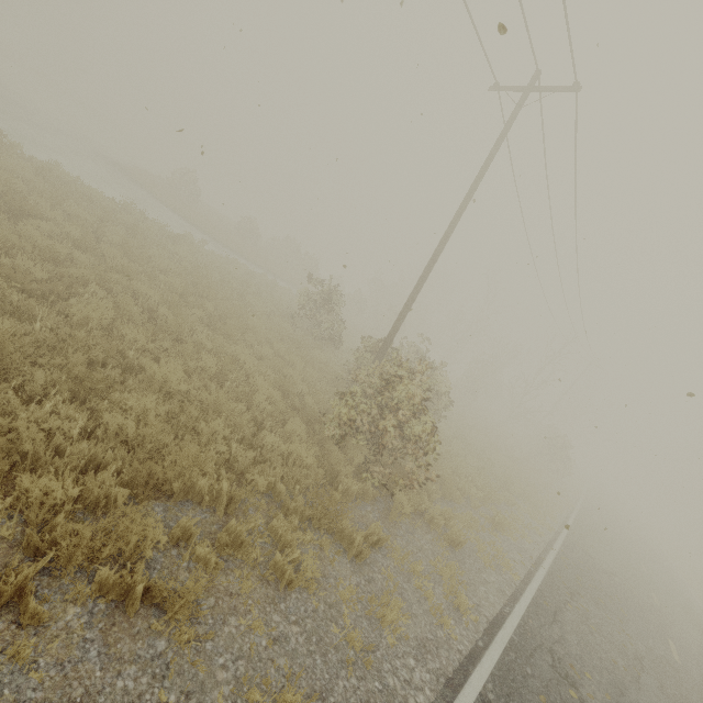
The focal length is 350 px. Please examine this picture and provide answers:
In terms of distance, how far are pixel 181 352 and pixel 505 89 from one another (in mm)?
13254

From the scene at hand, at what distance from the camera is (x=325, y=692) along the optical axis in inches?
143

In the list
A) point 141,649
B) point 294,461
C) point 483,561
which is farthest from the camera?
point 483,561

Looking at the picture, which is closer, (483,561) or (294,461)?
(294,461)

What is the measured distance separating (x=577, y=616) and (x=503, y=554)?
192 centimetres

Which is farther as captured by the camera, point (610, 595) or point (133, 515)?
point (610, 595)

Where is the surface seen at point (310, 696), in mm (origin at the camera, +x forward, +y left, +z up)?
(3508, 411, -3448)

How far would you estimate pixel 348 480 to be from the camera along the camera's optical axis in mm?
6816

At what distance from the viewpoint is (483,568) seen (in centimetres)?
804

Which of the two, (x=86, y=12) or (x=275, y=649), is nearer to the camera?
(x=275, y=649)

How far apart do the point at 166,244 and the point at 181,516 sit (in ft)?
43.4

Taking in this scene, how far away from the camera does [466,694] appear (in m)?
4.52

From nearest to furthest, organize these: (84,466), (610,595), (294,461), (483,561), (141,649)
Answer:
1. (141,649)
2. (84,466)
3. (294,461)
4. (483,561)
5. (610,595)

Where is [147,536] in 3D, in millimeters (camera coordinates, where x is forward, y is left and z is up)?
(3473, 2013, -1829)

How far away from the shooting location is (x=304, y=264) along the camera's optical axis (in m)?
34.3

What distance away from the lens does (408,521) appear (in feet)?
25.3

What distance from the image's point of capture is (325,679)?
3.75 meters

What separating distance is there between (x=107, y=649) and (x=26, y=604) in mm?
718

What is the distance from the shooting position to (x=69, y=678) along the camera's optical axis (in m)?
2.60

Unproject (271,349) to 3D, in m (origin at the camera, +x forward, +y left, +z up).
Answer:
(10.84, 2.46, 0.05)

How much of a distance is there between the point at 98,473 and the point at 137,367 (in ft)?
9.21
